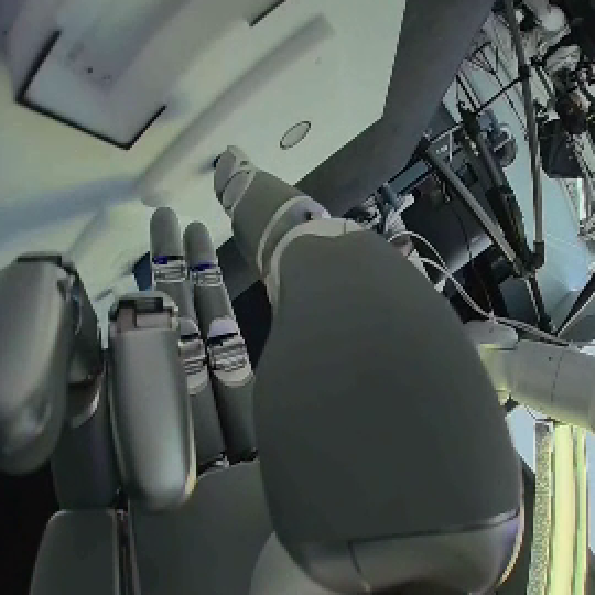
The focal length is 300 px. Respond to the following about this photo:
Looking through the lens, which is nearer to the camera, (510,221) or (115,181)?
(115,181)

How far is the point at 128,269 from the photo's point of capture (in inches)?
7.27

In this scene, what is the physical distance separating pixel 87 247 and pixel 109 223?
1.9 centimetres

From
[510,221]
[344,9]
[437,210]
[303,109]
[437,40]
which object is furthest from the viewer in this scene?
[437,210]

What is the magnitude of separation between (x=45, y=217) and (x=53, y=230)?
0.041 ft

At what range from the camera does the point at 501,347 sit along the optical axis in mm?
422

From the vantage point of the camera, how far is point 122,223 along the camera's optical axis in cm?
14.2

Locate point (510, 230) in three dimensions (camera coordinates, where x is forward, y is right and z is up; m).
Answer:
(0.626, 0.528, 0.128)

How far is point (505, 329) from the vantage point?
1.433ft

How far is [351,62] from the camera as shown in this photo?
0.146 metres

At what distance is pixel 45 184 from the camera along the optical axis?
0.083 m

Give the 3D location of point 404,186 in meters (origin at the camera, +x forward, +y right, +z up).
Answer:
(1.365, 0.524, 0.430)

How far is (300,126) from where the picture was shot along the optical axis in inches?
6.72

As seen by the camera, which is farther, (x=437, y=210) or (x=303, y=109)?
(x=437, y=210)

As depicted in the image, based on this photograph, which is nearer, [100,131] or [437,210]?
[100,131]

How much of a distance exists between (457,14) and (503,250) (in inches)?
22.65

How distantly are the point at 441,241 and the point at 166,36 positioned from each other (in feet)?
5.271

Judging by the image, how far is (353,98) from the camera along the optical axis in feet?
0.614

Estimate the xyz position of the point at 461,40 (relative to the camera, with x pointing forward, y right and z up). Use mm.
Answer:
(206, 150, 182)

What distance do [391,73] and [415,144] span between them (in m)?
0.334

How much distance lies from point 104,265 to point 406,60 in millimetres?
242

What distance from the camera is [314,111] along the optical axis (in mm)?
165

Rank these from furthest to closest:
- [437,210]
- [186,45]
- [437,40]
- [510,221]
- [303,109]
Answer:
[437,210] > [510,221] > [437,40] > [303,109] > [186,45]
